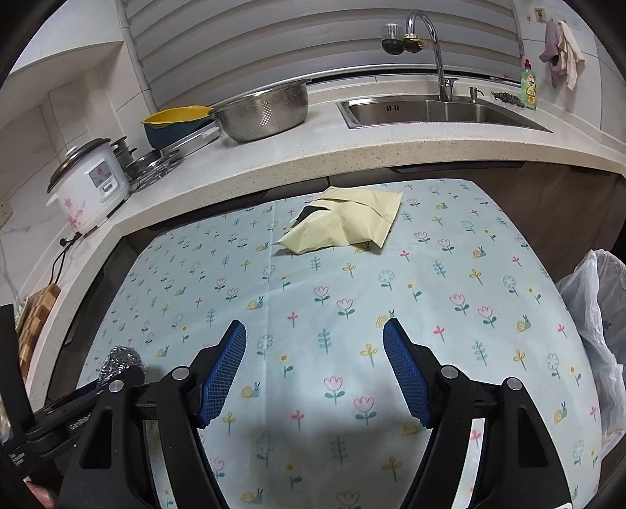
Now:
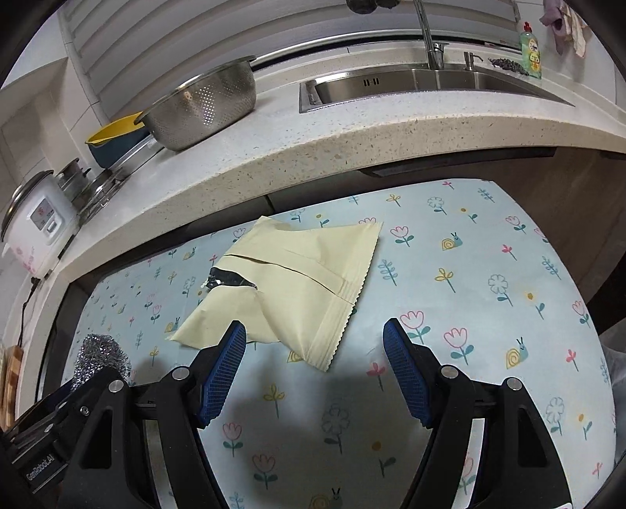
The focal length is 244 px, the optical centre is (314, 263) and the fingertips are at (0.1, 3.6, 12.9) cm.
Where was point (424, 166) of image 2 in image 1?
[428, 169]
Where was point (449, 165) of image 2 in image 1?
[444, 169]
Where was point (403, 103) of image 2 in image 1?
[417, 129]
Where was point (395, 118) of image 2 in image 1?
[412, 138]
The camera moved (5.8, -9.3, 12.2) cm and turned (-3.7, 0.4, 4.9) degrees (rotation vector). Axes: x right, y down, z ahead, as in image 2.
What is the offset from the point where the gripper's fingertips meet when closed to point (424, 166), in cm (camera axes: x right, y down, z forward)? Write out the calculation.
Same point in image 1: (428, 169)
Lens distortion: too large to triangulate
Depth ≈ 21.5 cm
Right of the camera ≈ 11.2 cm
Down from the camera ≈ -9.8 cm
From the fingertips = (right, down, depth) - fingertips = (11.2, -9.8, 21.5) - (0.1, 3.6, 12.9) = (11.1, -13.4, 8.6) cm
Between the fingers? no
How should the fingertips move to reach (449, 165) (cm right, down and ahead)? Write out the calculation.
Same point in image 1: (444, 169)
Lens distortion: too large to triangulate
Depth ≈ 21.4 cm
Right of the camera ≈ 14.3 cm
Down from the camera ≈ -10.4 cm
From the fingertips = (right, down, depth) - fingertips = (14.3, -10.4, 21.4) - (0.1, 3.6, 12.9) = (14.2, -14.0, 8.5) cm
Between the fingers? no
